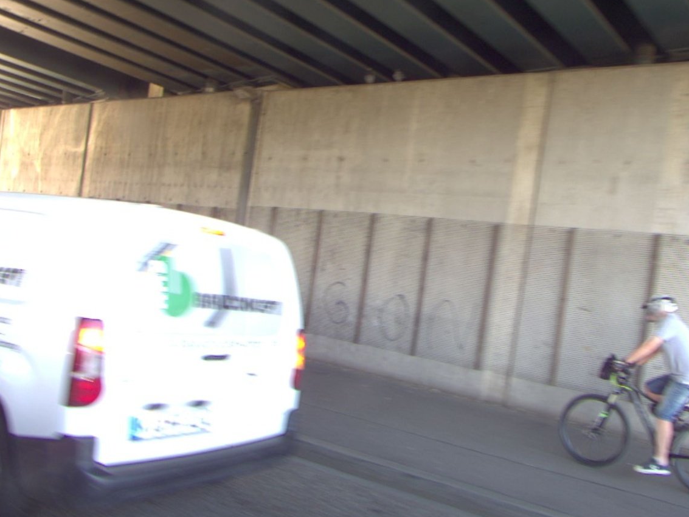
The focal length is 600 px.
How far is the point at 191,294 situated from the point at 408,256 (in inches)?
238

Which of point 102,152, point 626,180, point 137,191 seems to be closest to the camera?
point 626,180

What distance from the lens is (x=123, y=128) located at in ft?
45.6

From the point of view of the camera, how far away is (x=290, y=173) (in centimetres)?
1077

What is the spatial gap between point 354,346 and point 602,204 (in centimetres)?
426

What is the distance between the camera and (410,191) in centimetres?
927

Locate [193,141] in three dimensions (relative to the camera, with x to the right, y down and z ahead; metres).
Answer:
(-2.97, -2.22, 12.40)

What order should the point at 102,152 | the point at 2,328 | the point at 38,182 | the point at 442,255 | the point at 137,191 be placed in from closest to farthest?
the point at 2,328
the point at 442,255
the point at 137,191
the point at 102,152
the point at 38,182

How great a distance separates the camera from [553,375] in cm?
762

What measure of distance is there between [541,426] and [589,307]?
63.2 inches

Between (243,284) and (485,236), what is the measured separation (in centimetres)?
538

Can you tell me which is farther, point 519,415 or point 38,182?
point 38,182

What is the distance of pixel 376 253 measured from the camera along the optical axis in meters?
9.52

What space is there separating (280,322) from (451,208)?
210 inches

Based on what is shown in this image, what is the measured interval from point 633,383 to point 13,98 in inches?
703

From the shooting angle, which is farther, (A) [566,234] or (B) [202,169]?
(B) [202,169]

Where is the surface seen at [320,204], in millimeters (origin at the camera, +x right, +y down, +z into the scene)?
(-385, -870, 10287)

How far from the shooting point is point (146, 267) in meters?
3.19

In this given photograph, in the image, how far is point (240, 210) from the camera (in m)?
11.4

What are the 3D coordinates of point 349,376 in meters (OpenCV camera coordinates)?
(0.09, 1.72, 9.05)

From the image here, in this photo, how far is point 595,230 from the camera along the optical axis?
24.7ft

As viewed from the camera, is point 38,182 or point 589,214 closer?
point 589,214

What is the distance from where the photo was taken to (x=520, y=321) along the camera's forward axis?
7973 mm
